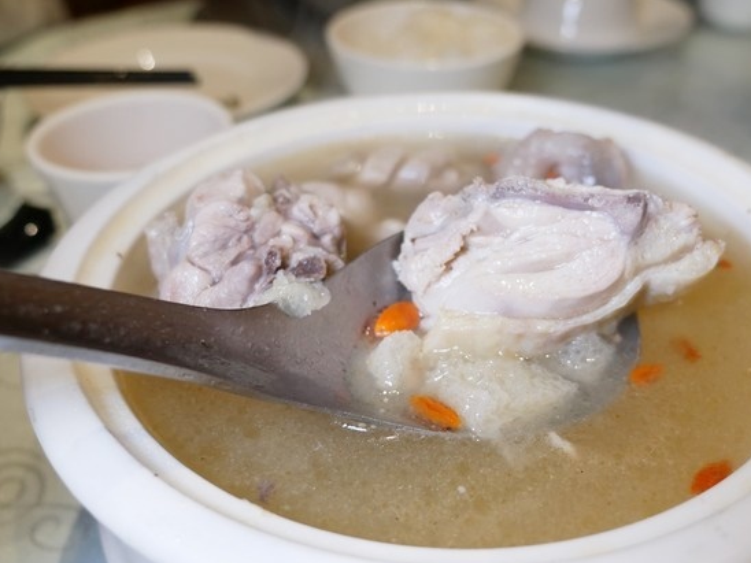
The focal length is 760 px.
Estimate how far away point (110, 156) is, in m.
0.341
